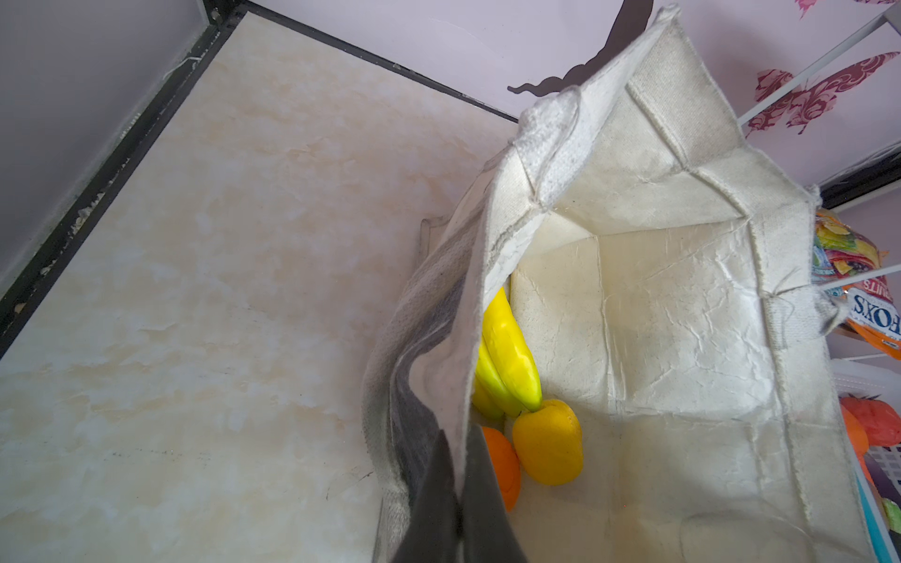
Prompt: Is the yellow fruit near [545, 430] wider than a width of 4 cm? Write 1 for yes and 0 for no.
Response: 1

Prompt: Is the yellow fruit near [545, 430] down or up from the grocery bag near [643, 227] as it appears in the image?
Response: down

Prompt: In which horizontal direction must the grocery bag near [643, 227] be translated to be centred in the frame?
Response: left

